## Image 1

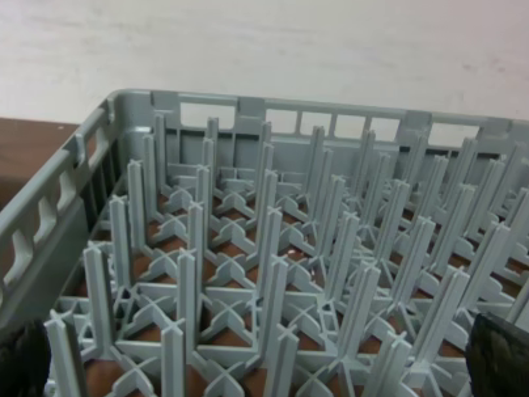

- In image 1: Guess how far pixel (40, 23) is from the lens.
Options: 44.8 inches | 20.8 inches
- 20.8 inches
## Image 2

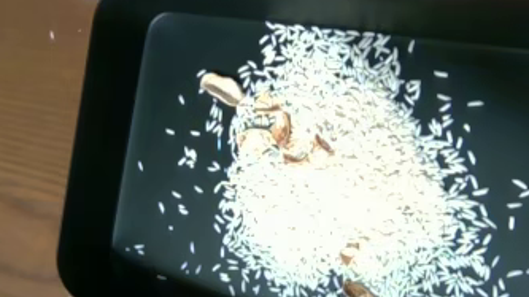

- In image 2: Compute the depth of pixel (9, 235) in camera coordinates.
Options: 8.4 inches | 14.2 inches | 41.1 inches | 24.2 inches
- 14.2 inches
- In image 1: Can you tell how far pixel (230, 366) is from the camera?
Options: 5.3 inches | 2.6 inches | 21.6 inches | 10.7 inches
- 10.7 inches
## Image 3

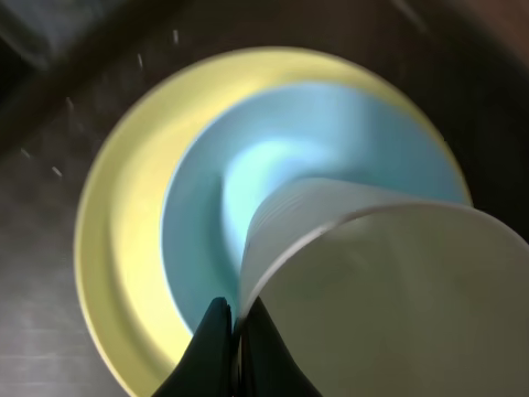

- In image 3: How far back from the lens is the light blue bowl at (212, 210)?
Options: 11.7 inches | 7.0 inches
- 7.0 inches
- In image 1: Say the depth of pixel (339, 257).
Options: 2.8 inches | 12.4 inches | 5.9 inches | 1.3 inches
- 12.4 inches
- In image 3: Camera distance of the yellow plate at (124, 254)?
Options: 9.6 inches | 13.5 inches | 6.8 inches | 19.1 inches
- 6.8 inches
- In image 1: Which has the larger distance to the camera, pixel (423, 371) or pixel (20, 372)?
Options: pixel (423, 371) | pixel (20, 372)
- pixel (423, 371)
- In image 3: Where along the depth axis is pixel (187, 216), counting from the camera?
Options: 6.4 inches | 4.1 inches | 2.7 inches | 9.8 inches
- 6.4 inches
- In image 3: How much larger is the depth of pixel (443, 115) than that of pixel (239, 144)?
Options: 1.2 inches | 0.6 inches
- 1.2 inches
